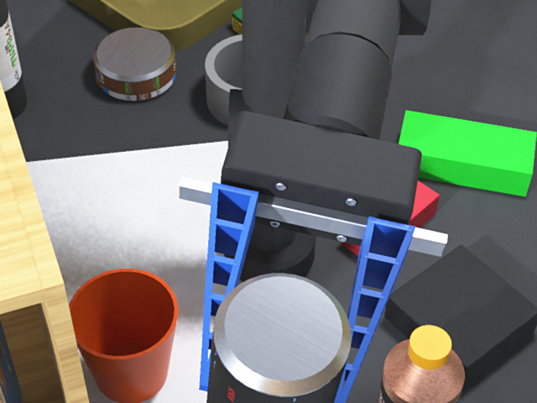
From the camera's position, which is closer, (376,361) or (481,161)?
(376,361)

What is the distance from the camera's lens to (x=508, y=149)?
1.05 m

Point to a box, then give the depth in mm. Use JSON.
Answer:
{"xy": [465, 309], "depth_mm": 926}

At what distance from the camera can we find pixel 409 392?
2.622ft

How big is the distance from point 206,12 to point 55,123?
20.9cm

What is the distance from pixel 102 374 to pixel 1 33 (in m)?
0.37

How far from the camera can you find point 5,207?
2.154 feet

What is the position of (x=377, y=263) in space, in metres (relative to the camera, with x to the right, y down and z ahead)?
(0.050, 0.028, 0.503)

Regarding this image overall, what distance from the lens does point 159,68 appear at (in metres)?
1.12

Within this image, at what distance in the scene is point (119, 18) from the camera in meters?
1.19

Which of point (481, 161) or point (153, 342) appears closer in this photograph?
point (153, 342)

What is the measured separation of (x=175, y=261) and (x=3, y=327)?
0.538 feet

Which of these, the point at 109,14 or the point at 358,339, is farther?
the point at 109,14

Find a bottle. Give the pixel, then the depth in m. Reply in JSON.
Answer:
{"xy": [422, 369], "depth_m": 0.792}

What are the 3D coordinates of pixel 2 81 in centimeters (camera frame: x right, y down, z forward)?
(-26.2, -11.8, 107.5)

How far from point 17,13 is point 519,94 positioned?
1.844ft

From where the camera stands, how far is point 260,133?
52.7cm

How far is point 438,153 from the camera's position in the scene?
3.432 ft

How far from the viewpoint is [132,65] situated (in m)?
1.12
